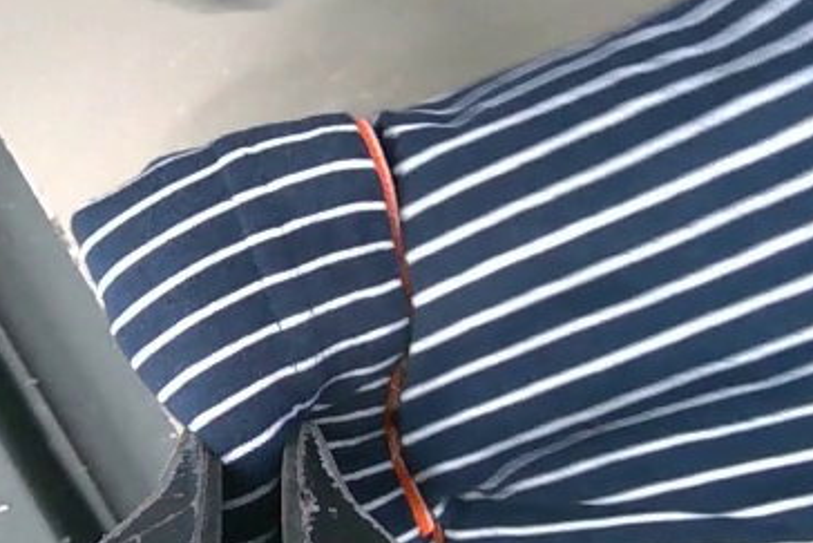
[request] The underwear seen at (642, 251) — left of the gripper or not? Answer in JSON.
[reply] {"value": false}
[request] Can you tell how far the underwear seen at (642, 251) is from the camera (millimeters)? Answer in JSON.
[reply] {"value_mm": 133}
